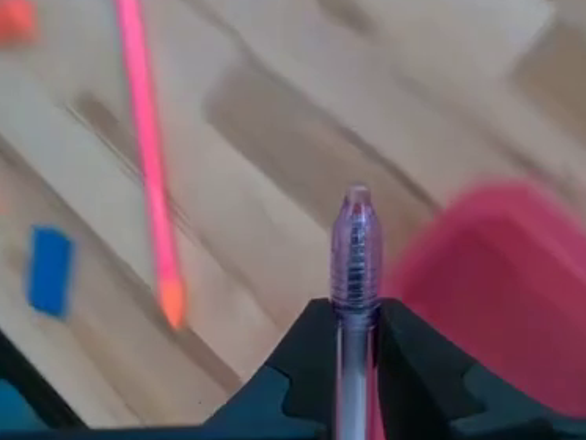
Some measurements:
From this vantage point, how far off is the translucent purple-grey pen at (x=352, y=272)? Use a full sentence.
Relative to the camera, the translucent purple-grey pen at (x=352, y=272) sits at a depth of 9.9 cm.
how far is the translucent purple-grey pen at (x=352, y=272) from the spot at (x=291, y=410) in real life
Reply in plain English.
Straight-line distance, the spot at (x=291, y=410) to the translucent purple-grey pen at (x=352, y=272): 4.2 cm.
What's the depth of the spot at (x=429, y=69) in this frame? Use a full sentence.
The distance from the camera to the spot at (x=429, y=69) is 21.9 cm.
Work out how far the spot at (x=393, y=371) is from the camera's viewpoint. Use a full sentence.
Seen from the camera, the spot at (x=393, y=371) lies at a depth of 8.7 cm.
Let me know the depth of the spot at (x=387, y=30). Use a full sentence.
The camera is separated from the spot at (x=387, y=30) by 22.4 cm.
